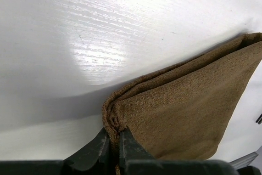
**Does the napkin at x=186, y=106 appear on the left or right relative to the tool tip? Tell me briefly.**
Confirmed: right.

